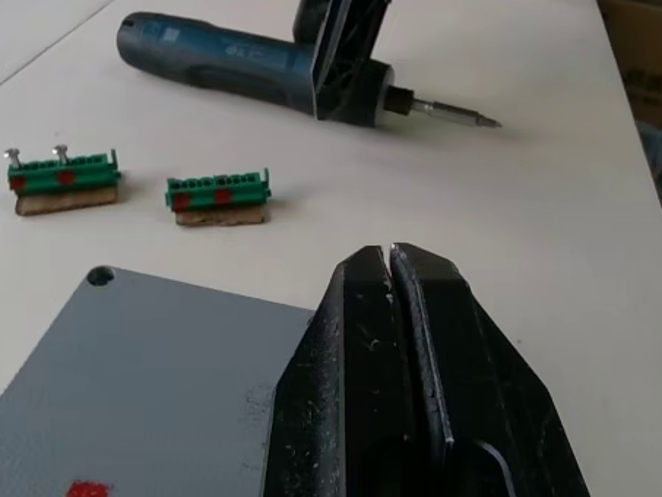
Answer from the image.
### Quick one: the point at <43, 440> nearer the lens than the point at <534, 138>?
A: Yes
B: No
A

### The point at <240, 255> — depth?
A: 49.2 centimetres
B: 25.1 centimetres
B

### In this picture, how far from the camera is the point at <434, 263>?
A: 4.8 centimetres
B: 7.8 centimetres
B

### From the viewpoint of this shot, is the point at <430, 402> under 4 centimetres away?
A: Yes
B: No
B

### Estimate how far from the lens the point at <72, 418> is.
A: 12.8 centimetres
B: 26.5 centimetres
A

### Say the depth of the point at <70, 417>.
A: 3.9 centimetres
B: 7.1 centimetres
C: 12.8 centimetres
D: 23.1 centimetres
C

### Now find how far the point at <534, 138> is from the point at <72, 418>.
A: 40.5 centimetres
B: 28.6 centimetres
B

